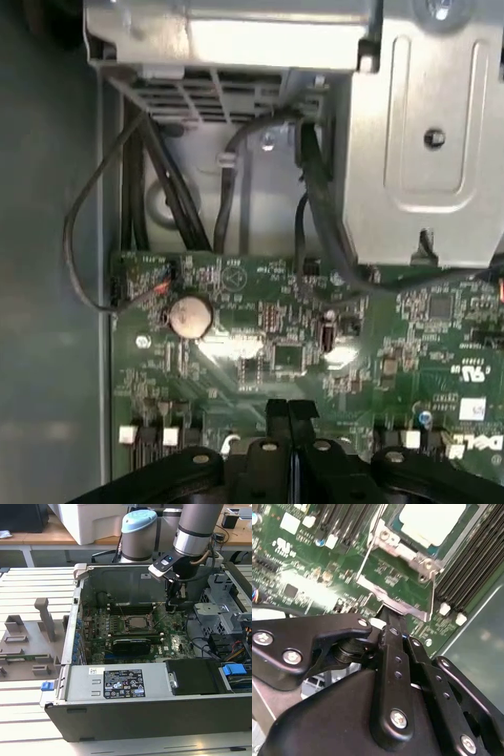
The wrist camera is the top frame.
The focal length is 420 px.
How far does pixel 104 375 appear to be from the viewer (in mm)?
208

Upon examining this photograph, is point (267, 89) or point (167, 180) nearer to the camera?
point (267, 89)

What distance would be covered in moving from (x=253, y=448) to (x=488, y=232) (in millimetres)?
90

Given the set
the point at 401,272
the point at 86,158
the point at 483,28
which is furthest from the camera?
the point at 401,272

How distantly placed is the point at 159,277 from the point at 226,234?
4.1cm

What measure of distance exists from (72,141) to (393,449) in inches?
6.19

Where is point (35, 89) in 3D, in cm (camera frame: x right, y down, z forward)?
(-7.2, -5.4, 14.0)

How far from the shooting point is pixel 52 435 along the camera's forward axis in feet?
0.52

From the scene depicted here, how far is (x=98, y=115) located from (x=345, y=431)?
196 mm

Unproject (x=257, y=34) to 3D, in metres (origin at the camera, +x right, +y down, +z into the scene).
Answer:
(0.002, -0.060, 0.115)

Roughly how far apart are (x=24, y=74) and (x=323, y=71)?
0.310ft

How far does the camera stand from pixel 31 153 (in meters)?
0.14

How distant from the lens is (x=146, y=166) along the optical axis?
21.5 cm

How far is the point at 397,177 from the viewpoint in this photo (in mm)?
117

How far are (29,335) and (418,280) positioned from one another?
0.535ft

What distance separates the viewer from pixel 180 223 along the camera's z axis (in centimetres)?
21.3

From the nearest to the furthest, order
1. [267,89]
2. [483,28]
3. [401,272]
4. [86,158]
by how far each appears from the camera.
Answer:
[483,28], [267,89], [86,158], [401,272]

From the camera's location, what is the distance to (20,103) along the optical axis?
133 mm

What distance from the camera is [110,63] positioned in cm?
12.1

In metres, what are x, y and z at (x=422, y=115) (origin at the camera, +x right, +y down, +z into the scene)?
(0.048, -0.038, 0.115)

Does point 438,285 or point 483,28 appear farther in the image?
point 438,285

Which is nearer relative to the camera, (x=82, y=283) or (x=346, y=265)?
(x=346, y=265)

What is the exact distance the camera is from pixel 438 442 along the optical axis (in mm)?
196
